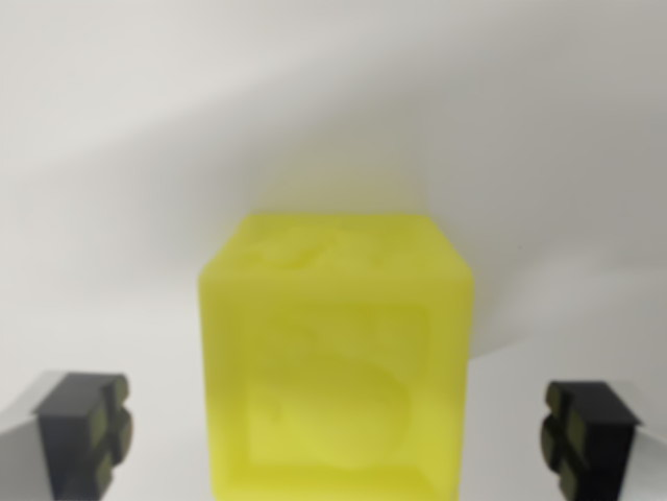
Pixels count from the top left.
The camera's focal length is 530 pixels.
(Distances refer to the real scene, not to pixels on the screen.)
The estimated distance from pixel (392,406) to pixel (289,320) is 27 mm.
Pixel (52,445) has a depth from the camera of 87 mm.
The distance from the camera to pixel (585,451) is 91 mm.
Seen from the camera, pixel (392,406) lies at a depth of 104 mm.
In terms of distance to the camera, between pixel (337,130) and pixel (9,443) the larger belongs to pixel (337,130).
